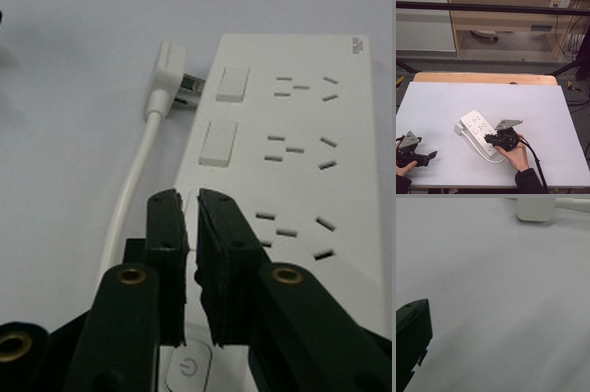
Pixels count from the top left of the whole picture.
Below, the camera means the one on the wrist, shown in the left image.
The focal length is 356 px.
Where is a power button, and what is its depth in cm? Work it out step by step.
Position in the image: (188, 363)
Edges: (170, 362), (207, 372)
Span in pixels = √((207 − 170)² + (372 − 362)²) = 38 px
Physical span ≈ 1.2 cm
Depth = focal length × physical span / span in pixels = 356 × 1.2 / 38 = 11.2 cm
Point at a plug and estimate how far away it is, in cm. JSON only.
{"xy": [168, 69], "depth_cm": 20.0}
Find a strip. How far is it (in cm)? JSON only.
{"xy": [301, 147], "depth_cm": 16.4}
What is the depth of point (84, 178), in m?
0.209
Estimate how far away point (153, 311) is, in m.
0.060
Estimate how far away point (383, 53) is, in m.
0.227
